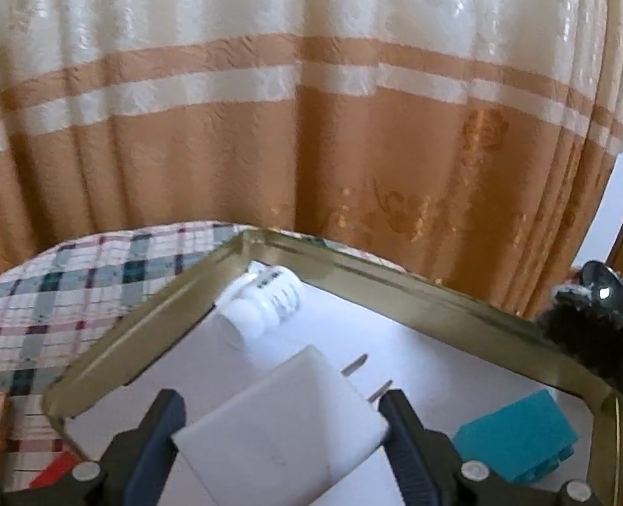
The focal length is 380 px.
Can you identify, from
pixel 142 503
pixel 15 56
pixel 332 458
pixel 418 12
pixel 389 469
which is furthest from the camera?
pixel 418 12

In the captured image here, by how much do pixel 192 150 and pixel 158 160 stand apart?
3.7 cm

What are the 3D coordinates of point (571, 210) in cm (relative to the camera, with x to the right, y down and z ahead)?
(46.1, -9.0, 55.6)

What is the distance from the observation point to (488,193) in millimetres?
591

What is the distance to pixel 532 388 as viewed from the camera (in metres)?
0.212

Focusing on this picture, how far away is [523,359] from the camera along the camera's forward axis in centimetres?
21.7

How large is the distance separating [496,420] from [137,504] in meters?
0.168

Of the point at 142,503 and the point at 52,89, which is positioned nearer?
the point at 142,503

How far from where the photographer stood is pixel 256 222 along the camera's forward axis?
0.409 m

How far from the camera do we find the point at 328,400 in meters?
0.100

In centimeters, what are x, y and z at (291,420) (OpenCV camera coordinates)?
(-0.5, 4.5, 9.5)

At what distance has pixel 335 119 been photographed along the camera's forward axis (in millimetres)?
403

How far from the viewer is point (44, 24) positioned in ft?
0.841

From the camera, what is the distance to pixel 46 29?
260mm

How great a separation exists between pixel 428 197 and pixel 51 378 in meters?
0.526

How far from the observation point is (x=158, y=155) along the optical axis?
356 mm

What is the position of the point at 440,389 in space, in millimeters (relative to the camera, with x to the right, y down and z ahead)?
(82, 83, 216)

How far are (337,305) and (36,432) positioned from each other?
228 mm

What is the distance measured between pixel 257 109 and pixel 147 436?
32.0 cm

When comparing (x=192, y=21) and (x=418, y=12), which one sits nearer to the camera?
(x=192, y=21)

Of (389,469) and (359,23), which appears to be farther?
(359,23)

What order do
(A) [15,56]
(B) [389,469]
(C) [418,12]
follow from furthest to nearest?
(C) [418,12] > (A) [15,56] > (B) [389,469]

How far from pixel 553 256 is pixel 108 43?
2.447ft
